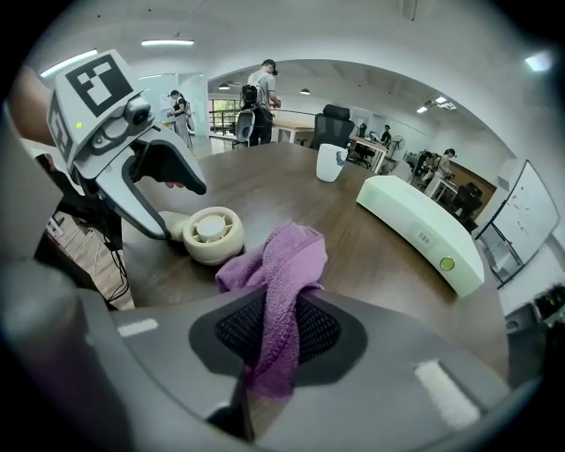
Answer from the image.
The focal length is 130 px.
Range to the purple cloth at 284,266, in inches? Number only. 3.9
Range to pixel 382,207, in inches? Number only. 9.5
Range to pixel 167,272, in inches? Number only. 5.1
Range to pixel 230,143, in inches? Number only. 141.5
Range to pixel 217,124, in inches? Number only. 157.9
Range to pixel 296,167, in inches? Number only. 16.6
